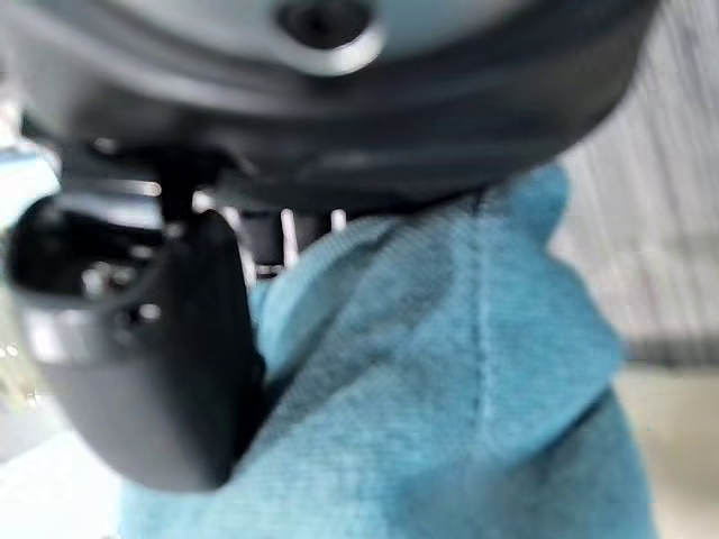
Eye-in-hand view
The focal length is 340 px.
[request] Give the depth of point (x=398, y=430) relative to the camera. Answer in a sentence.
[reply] Point (x=398, y=430) is at a depth of 6.4 centimeters.
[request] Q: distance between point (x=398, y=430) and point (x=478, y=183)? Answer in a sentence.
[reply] The real-world distance between point (x=398, y=430) and point (x=478, y=183) is approximately 5.2 centimeters.
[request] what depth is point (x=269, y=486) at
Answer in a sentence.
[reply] Point (x=269, y=486) has a depth from the camera of 6.4 centimeters.
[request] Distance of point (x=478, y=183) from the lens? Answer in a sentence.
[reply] In this image, the depth of point (x=478, y=183) is roughly 7.1 centimeters.
